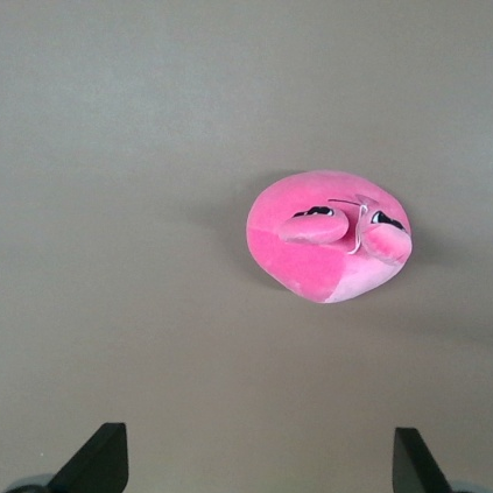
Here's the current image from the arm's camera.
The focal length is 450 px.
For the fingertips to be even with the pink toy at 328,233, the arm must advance 0.24 m.
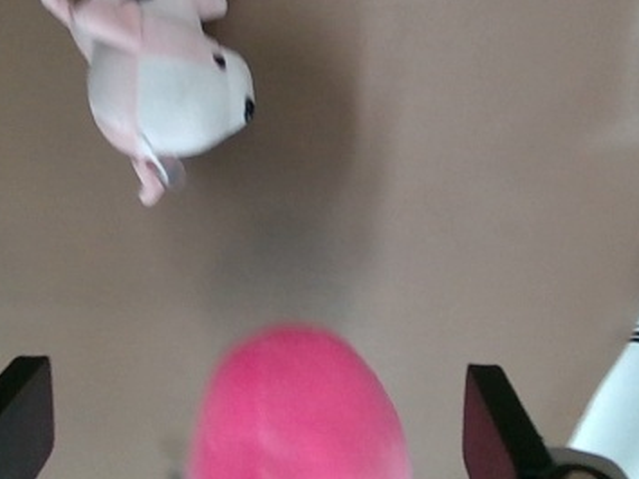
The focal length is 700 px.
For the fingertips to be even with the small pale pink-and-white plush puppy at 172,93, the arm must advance 0.40 m.
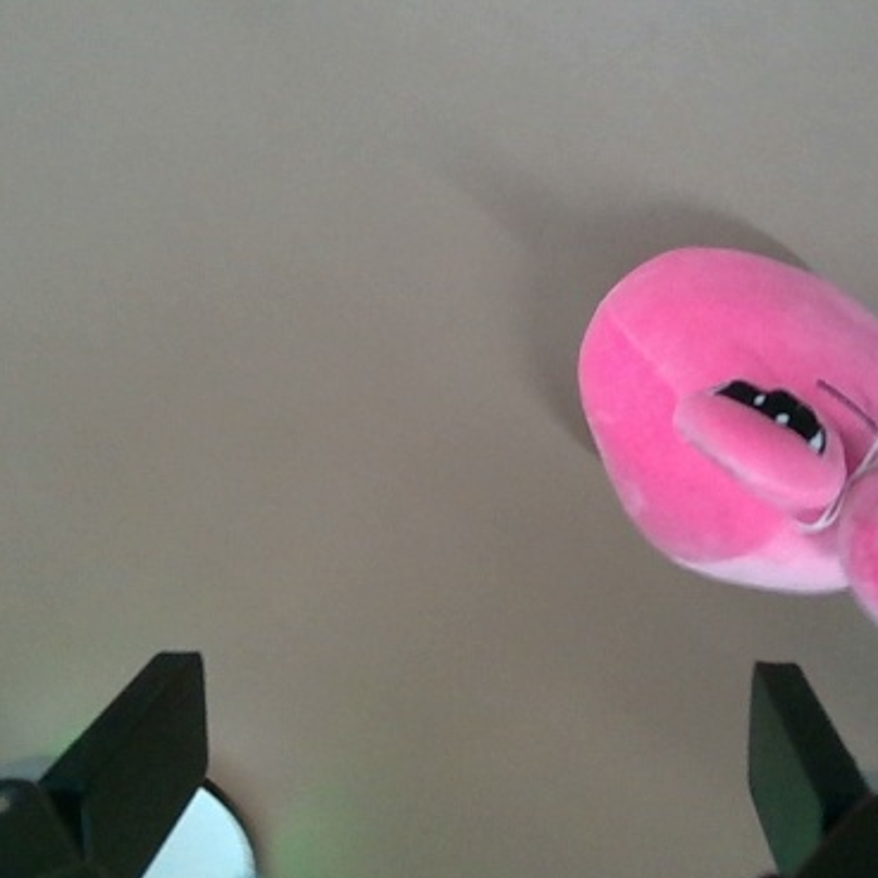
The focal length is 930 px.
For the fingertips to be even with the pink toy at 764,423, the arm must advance 0.17 m.
